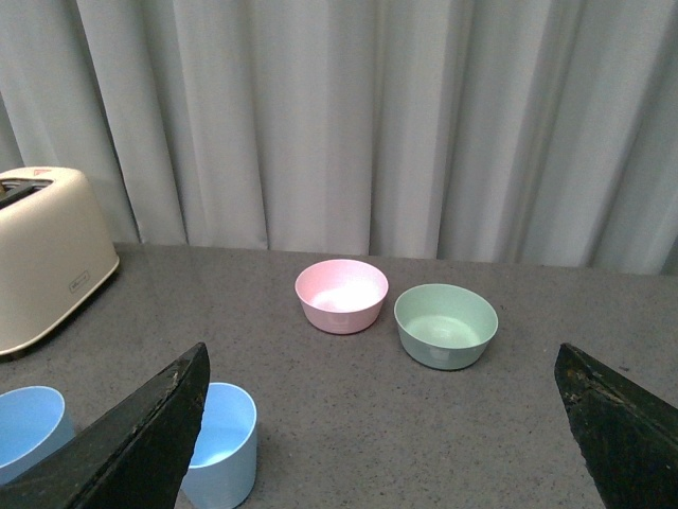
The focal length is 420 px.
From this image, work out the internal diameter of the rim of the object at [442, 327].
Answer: 11.1 cm.
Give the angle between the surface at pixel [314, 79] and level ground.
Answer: 89 degrees.
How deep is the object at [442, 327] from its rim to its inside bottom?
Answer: 4.3 cm.
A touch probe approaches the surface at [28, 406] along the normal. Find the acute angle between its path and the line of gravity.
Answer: 77 degrees.
